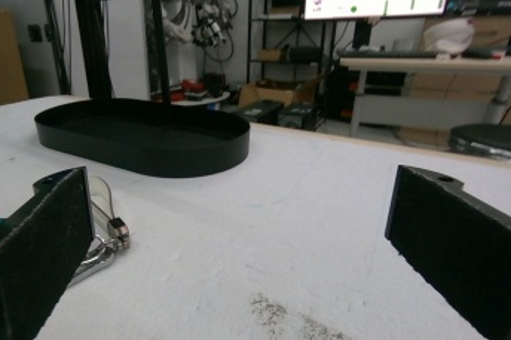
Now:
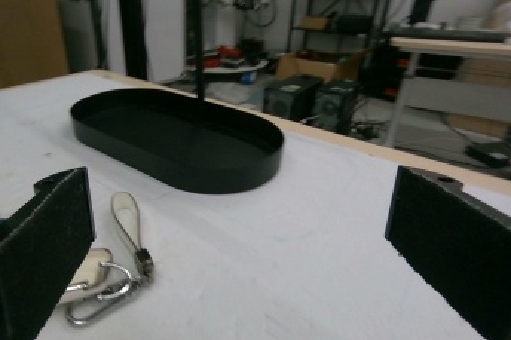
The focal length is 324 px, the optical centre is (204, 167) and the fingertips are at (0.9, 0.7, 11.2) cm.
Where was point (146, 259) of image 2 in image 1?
[121, 226]
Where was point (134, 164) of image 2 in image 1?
[104, 159]
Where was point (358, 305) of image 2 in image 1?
[335, 249]
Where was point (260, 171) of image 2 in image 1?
[230, 153]
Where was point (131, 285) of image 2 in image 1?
[106, 251]
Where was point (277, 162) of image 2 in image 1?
[245, 148]
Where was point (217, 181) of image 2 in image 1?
[189, 163]
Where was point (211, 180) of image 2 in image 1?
[184, 162]
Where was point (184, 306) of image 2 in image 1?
[163, 266]
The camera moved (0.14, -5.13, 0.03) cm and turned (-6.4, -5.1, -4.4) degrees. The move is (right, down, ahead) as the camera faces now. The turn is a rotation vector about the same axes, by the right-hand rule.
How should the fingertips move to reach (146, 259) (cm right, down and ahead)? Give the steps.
Match in image 1: (121, 226)
Lens distortion: small
Without the rotation = (121, 226) rotated by (6.4, 5.1, 4.4) degrees = (149, 183)
Disparity in y = 183 - 259 = -76 px
Pixels from centre = 183 - 167 = 16 px
Depth = (focal length · move down - pixels from centre · move ahead) / disparity = (324 · (-5.13) - 16 · 0.03) / (-76) = (-1662.12 - 0.48) / (-76) = -1662.6 / (-76) = 21.9 cm
Right of the camera = (x - centre x) · depth / focal length = (146 - 204) · 21.9 / 324 = -3.9 cm
Down from the camera = (y - centre y) · depth / focal length = (259 - 167) · 21.9 / 324 = 6.2 cm
Offset = (right, down, depth) - fingertips = (-3.9, 6.2, 21.9) - (0.9, 0.7, 11.2) = (-4.8, 5.5, 10.7) cm
Would closing now pinch that exact spot? no
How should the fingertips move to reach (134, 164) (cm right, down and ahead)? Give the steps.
Match in image 1: (104, 159)
Lens distortion: small
Without the rotation = (104, 159) rotated by (6.4, 5.1, 4.4) degrees = (136, 117)
Disparity in y = 117 - 164 = -47 px
Pixels from centre = 117 - 167 = -50 px
Depth = (focal length · move down - pixels from centre · move ahead) / disparity = (324 · (-5.13) - (-50) · 0.03) / (-47) = (-1662.12 - (-1.5)) / (-47) = -1660.62 / (-47) = 35.3 cm
Right of the camera = (x - centre x) · depth / focal length = (134 - 204) · 35.3 / 324 = -7.6 cm
Down from the camera = (y - centre y) · depth / focal length = (164 - 167) · 35.3 / 324 = -0.3 cm
Offset = (right, down, depth) - fingertips = (-7.6, -0.3, 35.3) - (0.9, 0.7, 11.2) = (-8.5, -1.0, 24.1) cm
Would closing now pinch that exact spot? no
